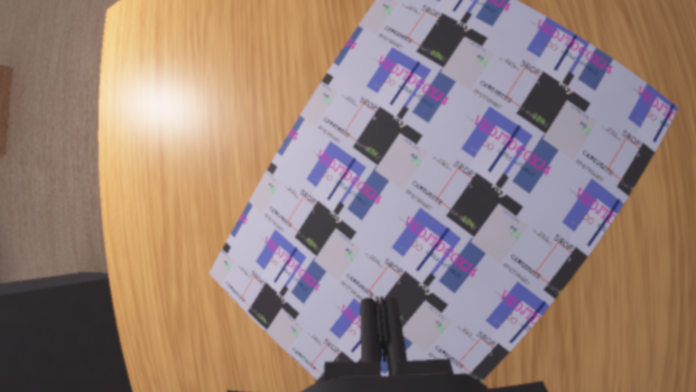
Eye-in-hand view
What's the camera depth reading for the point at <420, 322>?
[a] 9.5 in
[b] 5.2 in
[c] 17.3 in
[a]

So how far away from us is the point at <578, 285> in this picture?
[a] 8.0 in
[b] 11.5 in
[a]

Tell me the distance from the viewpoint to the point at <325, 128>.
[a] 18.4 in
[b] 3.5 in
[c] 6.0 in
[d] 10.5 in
[d]

